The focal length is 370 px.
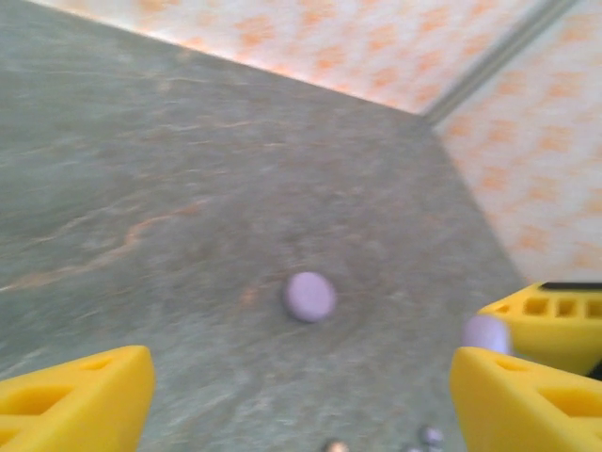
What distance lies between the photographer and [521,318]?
17.8 centimetres

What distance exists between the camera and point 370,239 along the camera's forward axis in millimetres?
481

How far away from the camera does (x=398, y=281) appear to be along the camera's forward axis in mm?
469

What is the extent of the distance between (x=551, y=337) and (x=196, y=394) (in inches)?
9.09

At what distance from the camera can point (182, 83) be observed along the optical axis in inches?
17.32

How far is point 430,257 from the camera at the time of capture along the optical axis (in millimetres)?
537

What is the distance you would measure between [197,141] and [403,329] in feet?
1.038

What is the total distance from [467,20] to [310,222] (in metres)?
0.499

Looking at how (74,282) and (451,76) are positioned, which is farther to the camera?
(451,76)

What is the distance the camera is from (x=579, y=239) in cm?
64.2

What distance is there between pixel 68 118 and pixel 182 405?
0.877ft

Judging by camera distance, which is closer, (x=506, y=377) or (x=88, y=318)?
(x=506, y=377)

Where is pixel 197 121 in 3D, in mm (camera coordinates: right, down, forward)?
(-113, -119, 420)

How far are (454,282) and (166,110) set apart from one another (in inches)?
17.65

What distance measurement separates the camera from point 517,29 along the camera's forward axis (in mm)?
692

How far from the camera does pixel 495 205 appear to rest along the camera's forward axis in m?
0.755

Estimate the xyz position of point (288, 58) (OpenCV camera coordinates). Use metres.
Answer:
(-0.013, -0.266, 0.584)

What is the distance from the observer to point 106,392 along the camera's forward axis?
7.2 cm

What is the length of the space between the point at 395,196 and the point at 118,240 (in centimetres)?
40.7

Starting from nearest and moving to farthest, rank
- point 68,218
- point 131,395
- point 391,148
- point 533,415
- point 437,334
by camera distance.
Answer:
point 533,415, point 131,395, point 68,218, point 437,334, point 391,148

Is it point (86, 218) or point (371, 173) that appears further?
point (371, 173)

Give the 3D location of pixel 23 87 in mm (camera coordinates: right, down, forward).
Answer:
(-242, -124, 325)

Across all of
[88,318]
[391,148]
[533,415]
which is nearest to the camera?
[533,415]
